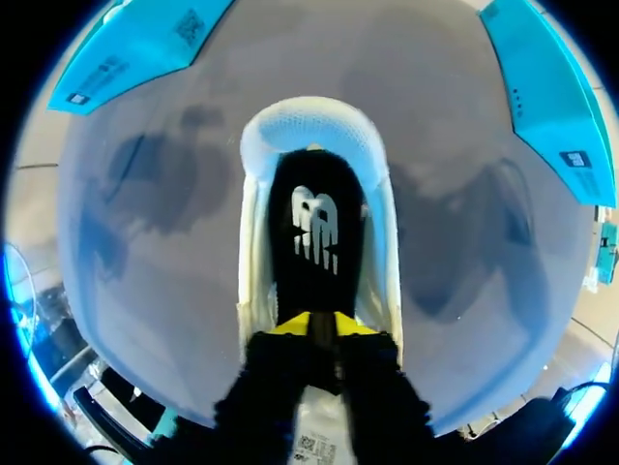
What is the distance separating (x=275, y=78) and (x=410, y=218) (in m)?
0.182

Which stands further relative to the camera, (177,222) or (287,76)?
(177,222)

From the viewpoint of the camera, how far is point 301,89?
0.148m

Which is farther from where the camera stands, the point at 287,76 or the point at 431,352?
the point at 431,352

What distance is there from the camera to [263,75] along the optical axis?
0.469 feet

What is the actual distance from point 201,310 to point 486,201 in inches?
13.20

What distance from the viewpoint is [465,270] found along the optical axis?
0.180 metres

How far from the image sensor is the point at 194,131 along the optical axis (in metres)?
0.152

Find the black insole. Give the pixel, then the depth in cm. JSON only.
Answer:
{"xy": [314, 228], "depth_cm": 12.9}

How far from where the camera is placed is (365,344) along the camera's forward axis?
77 mm

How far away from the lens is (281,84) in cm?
14.6

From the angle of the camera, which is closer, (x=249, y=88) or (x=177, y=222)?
(x=249, y=88)

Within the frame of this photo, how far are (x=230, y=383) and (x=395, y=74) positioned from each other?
16.47 inches

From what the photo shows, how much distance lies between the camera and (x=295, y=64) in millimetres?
141

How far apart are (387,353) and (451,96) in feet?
0.780

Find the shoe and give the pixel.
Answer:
[309,120]

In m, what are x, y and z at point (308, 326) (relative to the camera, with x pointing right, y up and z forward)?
(-0.007, -0.042, 0.090)

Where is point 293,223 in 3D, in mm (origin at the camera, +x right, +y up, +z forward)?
(-19, 10, 129)

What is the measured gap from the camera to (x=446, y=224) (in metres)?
0.171
